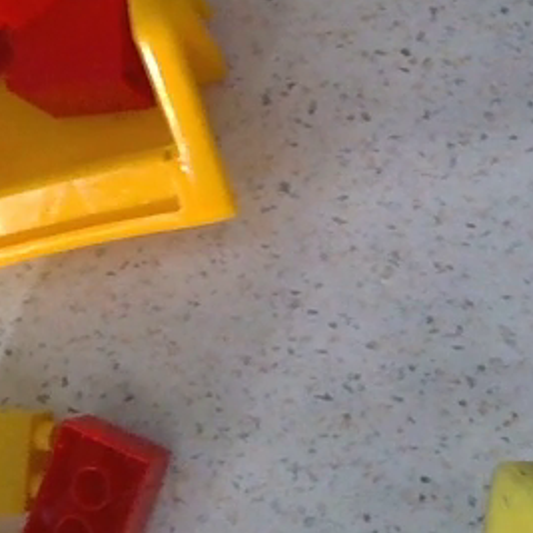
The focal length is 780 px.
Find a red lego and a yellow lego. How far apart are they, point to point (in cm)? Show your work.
Red lego: pixel (90, 510), depth ≈ 23.7 cm
Yellow lego: pixel (2, 446), depth ≈ 24.9 cm
Gap in the image plane ≈ 3.4 cm
Depth gap = 24.9 − 23.7 = 1.2 cm
Total distance = √(gap in the image plane² + depth gap²) = √(3.4² + 1.2²) = 3.6 cm
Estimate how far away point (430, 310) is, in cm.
24.1
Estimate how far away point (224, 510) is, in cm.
24.8
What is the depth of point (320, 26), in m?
0.264
